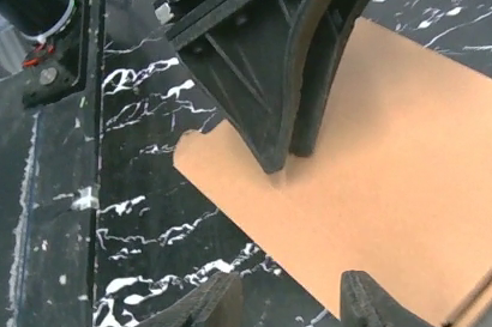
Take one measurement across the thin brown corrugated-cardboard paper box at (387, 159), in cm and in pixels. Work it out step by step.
Real span ≈ 15.9 cm
Edges: (291, 275), (465, 67)
Span in pixels = √((465 − 291)² + (275 − 67)²) = 271 px
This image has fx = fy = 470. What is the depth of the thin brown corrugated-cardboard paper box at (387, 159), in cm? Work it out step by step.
Distance = focal length × real span / span in pixels = 470 × 15.9 / 271 = 27.6 cm
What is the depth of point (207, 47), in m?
0.224
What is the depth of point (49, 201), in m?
0.402
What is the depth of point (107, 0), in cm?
48.0
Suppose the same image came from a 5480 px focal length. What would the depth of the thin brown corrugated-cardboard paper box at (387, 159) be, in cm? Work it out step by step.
Distance = focal length × real span / span in pixels = 5480 × 15.9 / 271 = 321.5 cm
